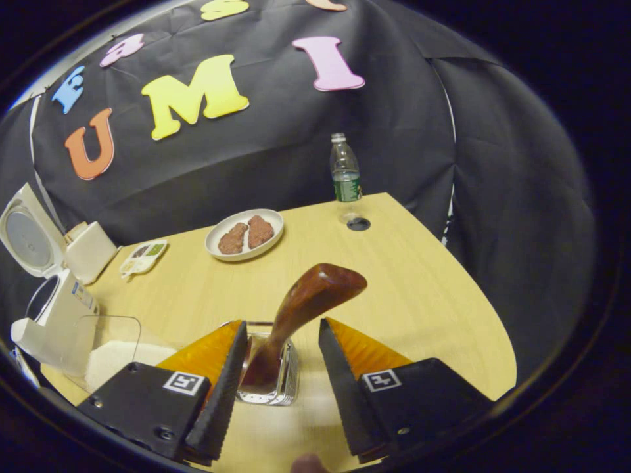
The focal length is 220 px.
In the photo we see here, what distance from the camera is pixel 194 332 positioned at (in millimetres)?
263

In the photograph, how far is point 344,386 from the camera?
7.6 centimetres

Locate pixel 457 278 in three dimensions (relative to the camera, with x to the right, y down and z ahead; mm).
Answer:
(241, 74, 287)

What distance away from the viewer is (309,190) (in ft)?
2.258

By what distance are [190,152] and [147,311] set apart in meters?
0.558

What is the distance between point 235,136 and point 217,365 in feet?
2.209

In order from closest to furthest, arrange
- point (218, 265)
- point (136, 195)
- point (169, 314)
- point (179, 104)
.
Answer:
point (169, 314), point (218, 265), point (179, 104), point (136, 195)

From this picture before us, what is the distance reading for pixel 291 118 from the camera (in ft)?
1.839

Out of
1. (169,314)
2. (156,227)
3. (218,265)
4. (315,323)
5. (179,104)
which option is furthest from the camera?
(156,227)

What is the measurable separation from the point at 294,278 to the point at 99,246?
2.345 ft

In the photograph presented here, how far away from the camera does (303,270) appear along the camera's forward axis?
368 mm

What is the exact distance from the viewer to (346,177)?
425 mm

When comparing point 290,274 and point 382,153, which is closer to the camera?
point 290,274

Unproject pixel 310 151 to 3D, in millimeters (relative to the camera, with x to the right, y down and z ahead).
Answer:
(-6, -307, 625)

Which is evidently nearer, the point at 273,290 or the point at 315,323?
the point at 315,323

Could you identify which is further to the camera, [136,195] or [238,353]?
[136,195]

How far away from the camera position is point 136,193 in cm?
54.8

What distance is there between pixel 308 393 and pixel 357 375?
16.0 cm

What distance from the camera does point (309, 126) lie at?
58.2 cm

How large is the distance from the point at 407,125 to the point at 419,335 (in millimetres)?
741

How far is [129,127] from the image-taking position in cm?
42.2

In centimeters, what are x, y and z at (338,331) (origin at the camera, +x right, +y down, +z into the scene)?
(1.7, 6.9, 12.4)

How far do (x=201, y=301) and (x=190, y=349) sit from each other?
0.277 m
